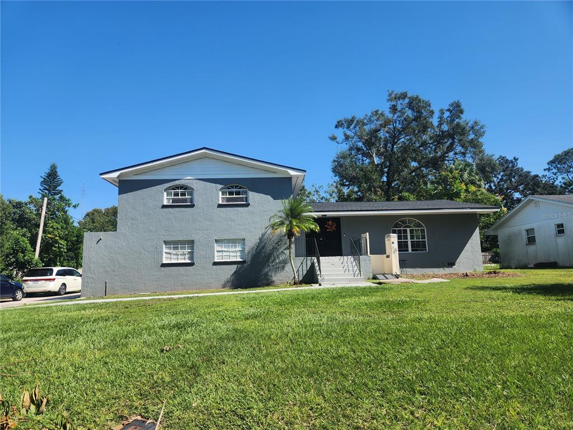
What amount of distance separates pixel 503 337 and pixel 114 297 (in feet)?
42.6

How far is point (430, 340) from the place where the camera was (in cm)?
390

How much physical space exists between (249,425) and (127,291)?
13.8 metres

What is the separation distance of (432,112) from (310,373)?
38.4 m

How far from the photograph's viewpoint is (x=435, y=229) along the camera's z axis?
17.3 m

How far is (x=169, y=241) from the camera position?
49.3 feet

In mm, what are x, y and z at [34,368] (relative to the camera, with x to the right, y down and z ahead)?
(-2706, 1643, 3670)

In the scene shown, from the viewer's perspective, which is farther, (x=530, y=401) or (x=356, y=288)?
(x=356, y=288)

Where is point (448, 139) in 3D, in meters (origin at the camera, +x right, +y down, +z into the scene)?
(17.15, -7.97, 36.19)

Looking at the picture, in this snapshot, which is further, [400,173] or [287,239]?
[400,173]

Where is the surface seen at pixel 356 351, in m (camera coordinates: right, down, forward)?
(0.74, 1.46, 3.64)

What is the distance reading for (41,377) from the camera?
3404 millimetres

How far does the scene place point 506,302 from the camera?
248 inches

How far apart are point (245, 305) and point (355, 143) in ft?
111

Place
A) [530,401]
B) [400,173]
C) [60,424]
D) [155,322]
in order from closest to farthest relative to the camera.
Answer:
[60,424] → [530,401] → [155,322] → [400,173]

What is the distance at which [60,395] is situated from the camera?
2.99 meters

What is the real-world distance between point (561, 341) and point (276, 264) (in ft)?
39.2

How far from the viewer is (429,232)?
17328 millimetres

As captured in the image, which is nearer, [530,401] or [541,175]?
[530,401]

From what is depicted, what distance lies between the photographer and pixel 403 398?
2.71 metres

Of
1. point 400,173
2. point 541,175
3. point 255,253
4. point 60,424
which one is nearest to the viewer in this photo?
point 60,424

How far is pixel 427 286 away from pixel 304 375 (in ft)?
25.7

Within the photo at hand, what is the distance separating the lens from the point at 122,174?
15078mm
